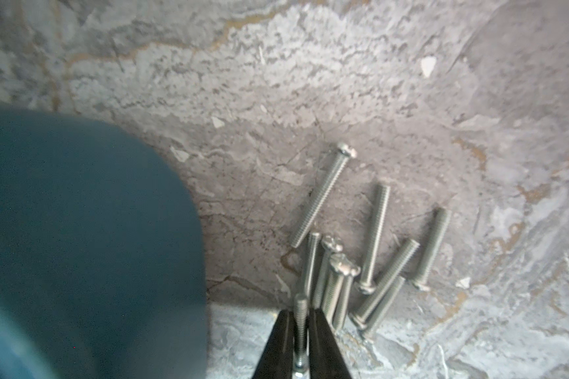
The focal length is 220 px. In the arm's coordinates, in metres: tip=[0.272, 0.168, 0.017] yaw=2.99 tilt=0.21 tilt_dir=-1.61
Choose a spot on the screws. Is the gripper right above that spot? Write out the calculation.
Screws: pixel (375, 235)
Going straight down, the gripper lands at: (305, 320)
Error right in the picture ≈ 0.028 m
Error up in the picture ≈ 0.036 m
Picture right, in the arm's axes = (cos(yaw), sin(yaw)) = (cos(2.99), sin(2.99)) = (-0.989, 0.151)
Picture up, in the arm's axes = (-sin(yaw), cos(yaw)) = (-0.151, -0.989)
Move = error right × picture right + error up × picture up = 0.028 × (-0.989, 0.151) + 0.036 × (-0.151, -0.989) = (-0.033, -0.031) m
Target = tip + move = (0.272, 0.168) + (-0.033, -0.031) = (0.239, 0.137) m
Distance to move = √((-0.033)² + (-0.031)²) = 0.045 m
Lined up (within 0.02 m)? 0.045 ≥ 0.02, so no
